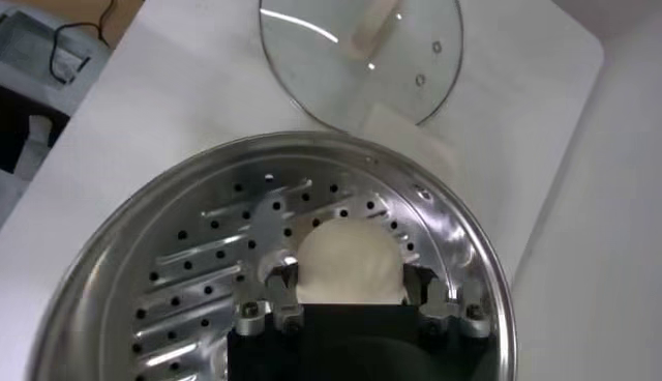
Query: Depth of pixel (133,243) minus depth of pixel (403,360)? Tell me briefly.
Result: Pixel (133,243) is 10.1 cm farther back.
Query: What's the z-distance of pixel (37,137) from the camera? Tell me briefly.
Result: Roughly 76.0 cm from the viewpoint.
Query: Relative to the camera, is pixel (600,89) farther off than pixel (171,314)?
Result: Yes.
Query: For this image, determine the depth of pixel (545,235). Tell me briefly.
Result: The depth is 49.4 cm.
Query: Tell me how far into the scene pixel (633,313) sits, measured from the camera. Tell me briefly.
Result: About 35.1 cm.
